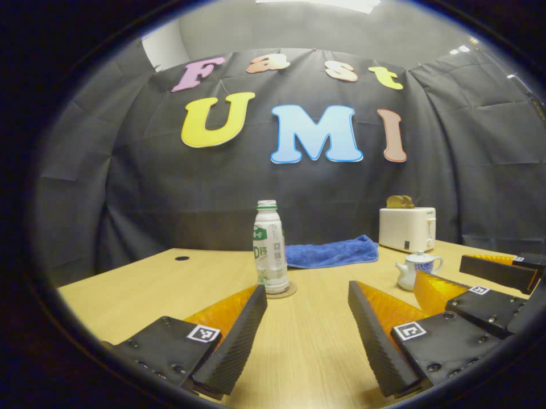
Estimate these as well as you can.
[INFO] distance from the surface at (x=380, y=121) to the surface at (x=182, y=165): 94.2 cm
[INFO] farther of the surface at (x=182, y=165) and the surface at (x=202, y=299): The surface at (x=182, y=165)
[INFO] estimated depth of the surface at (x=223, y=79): 72.8 cm
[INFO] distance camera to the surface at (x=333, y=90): 68.8 cm
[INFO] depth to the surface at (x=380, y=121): 67.6 cm
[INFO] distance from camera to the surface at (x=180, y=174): 68.9 cm
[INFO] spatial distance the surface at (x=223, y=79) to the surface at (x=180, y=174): 63.3 cm
